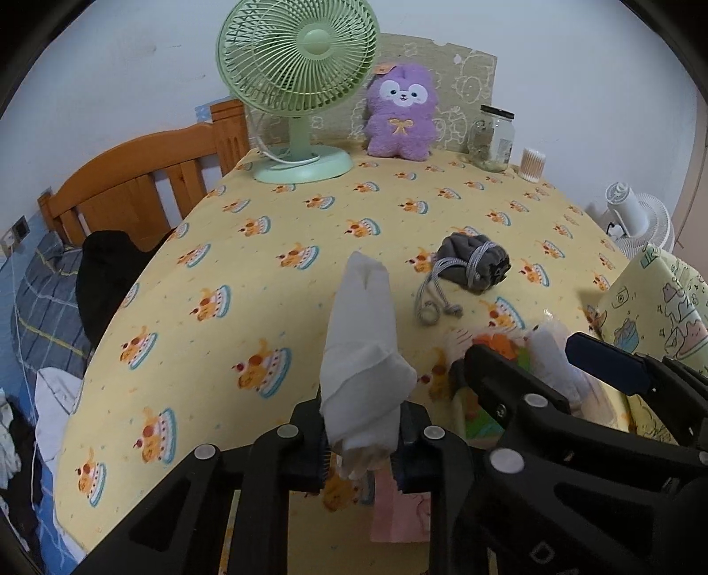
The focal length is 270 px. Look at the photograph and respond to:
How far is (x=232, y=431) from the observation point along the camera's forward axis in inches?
5.21

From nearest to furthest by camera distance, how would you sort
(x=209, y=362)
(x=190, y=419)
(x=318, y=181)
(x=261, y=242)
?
(x=190, y=419) < (x=209, y=362) < (x=261, y=242) < (x=318, y=181)

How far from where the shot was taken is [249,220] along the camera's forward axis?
0.28 m

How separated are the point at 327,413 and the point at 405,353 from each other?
0.11 metres

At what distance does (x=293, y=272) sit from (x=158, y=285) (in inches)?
5.50

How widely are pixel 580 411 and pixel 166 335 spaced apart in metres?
0.29

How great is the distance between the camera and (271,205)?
12.28 inches

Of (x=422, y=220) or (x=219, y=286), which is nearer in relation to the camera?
(x=219, y=286)

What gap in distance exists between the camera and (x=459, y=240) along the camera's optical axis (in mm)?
207

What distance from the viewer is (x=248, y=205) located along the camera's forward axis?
0.32m

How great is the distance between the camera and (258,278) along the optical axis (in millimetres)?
219

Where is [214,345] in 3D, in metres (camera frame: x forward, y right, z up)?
(0.172, -0.100, -0.025)

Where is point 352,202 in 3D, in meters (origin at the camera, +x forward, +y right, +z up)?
(0.315, -0.005, 0.130)

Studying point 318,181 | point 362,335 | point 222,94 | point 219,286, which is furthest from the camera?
point 222,94

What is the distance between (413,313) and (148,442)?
0.20 metres

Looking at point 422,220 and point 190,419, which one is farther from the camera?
point 422,220

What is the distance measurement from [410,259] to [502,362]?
0.16 metres

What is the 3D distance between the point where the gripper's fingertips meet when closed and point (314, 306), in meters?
0.08

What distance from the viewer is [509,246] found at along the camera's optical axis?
0.26 meters

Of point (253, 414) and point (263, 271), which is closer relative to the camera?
point (253, 414)

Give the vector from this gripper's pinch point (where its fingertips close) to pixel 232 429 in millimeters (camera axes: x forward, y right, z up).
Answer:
(3, -71, -34)

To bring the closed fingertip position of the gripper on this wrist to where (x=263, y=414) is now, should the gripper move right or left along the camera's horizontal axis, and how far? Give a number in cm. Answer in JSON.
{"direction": "left", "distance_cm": 5.3}

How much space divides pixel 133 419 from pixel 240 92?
0.34 metres

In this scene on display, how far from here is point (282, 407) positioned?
0.15 meters

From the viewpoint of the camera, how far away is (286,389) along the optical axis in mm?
154

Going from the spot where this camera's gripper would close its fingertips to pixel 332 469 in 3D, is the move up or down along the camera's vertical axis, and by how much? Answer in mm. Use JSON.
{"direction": "down", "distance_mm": 47}

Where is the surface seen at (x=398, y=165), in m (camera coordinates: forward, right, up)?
(0.427, 0.074, 0.252)
